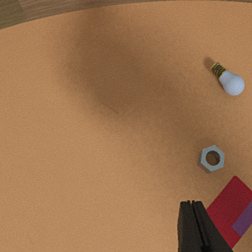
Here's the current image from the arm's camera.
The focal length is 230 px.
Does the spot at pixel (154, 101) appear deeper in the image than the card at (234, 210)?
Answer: yes
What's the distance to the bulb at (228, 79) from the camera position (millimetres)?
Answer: 245 mm
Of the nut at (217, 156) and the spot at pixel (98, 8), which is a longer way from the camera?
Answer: the spot at pixel (98, 8)
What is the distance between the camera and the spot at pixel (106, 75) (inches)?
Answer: 10.9 in
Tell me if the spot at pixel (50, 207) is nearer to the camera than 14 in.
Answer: yes
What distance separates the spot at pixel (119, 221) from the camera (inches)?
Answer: 8.5 in
